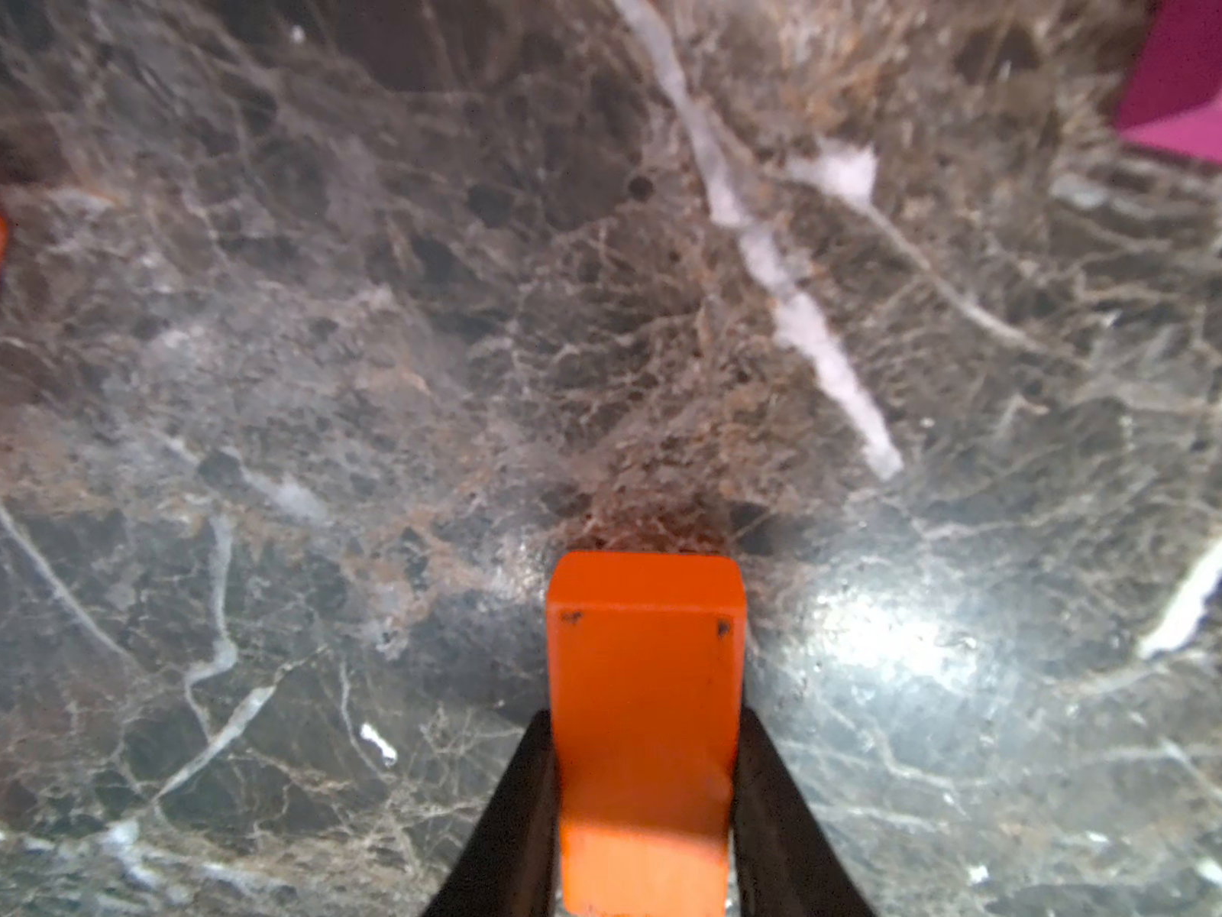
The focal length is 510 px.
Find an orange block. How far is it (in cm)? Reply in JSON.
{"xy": [644, 616], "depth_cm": 7.4}
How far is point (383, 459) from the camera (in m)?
0.086
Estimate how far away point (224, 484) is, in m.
0.090
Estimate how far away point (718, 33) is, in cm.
6.6
